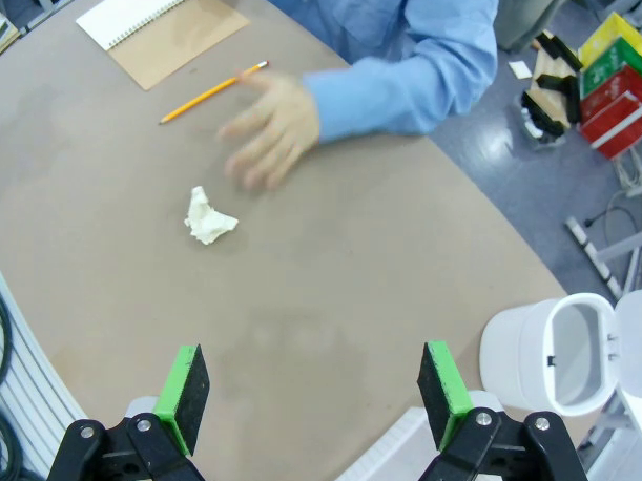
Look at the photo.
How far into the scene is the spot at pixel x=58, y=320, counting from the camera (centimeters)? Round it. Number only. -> 40
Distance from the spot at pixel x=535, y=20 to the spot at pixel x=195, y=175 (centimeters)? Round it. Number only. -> 195
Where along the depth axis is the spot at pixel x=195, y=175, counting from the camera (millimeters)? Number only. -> 471
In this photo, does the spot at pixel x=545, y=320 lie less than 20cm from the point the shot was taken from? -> no
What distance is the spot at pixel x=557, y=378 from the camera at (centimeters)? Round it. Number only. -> 43
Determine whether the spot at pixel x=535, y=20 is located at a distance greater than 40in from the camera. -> yes
